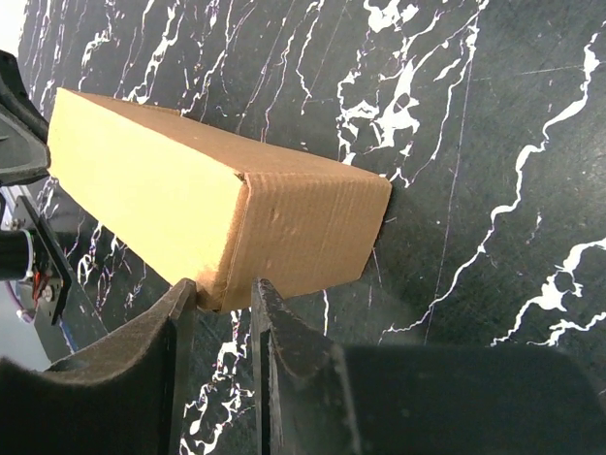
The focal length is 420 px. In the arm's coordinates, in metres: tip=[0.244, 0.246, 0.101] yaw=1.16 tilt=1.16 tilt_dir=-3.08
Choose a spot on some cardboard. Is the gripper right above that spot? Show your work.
Cardboard: at (233, 209)
Where the gripper would land: (222, 287)
Error right in the picture ~ 0.013 m
Error up in the picture ~ 0.026 m
Picture right, in the arm's axes = (cos(yaw), sin(yaw)) = (cos(1.16), sin(1.16)) = (0.399, 0.917)
Picture up, in the arm's axes = (-sin(yaw), cos(yaw)) = (-0.917, 0.399)
Move = error right * picture right + error up * picture up = 0.013 * (0.399, 0.917) + 0.026 * (-0.917, 0.399) = (-0.019, 0.022) m
Goal = tip + move = (0.244, 0.246) + (-0.019, 0.022) = (0.225, 0.268) m
Distance to move = sqrt((-0.019)**2 + 0.022**2) = 0.029 m
Lined up (within 0.02 m)? 0.029 >= 0.02, so no
